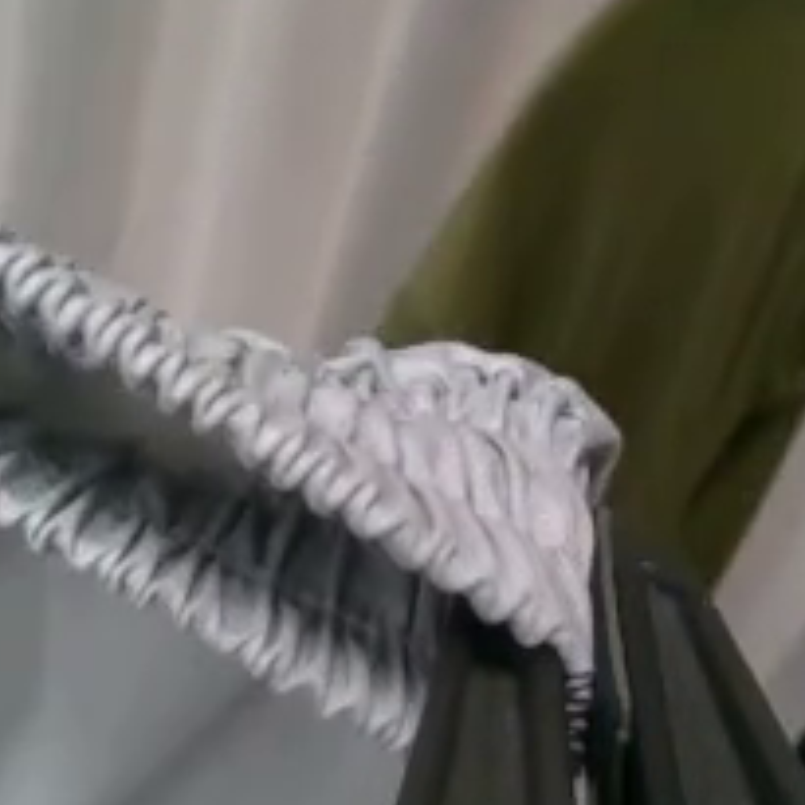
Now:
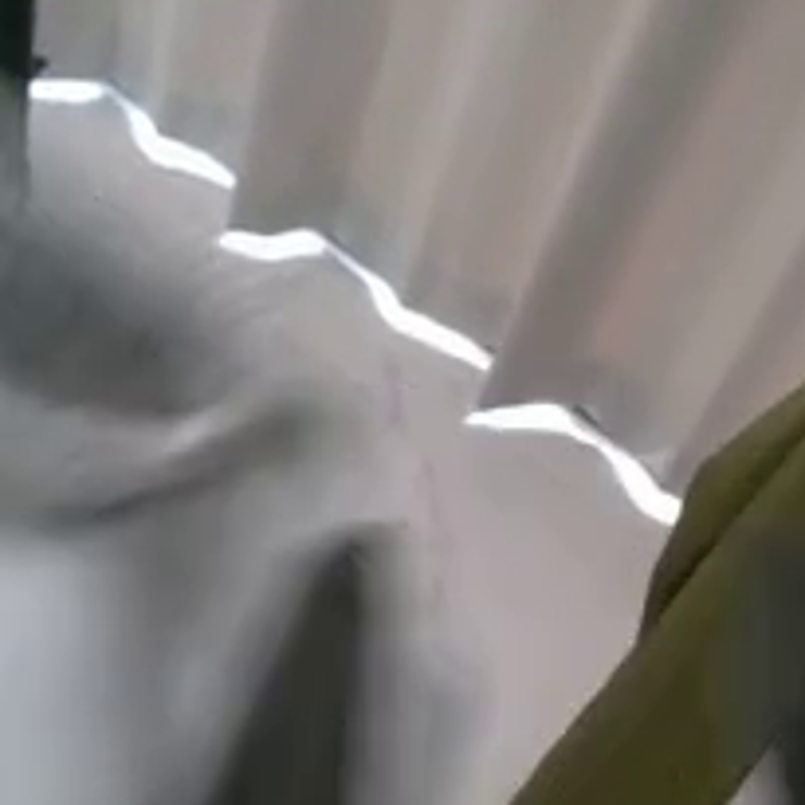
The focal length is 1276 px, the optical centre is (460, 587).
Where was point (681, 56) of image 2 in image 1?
[413, 186]
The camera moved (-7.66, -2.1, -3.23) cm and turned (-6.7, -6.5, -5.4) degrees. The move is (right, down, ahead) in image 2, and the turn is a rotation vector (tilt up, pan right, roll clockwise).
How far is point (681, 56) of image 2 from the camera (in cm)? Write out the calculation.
Same point in image 1: (413, 186)
Lens distortion: small
With the camera's turn undone = (413, 186) rotated by (6.7, 6.5, 5.4) degrees = (606, 17)
Disparity in x = 606 - 681 = -75 px
Pixels from centre = 606 - 460 = 146 px
Depth = (focal length * move right - pixels from centre * move ahead) / disparity = (1276 * (-7.66) - 146 * (-3.23)) / (-75) = (-9774.16 - (-471.58)) / (-75) = -9302.58 / (-75) = 124.0 cm
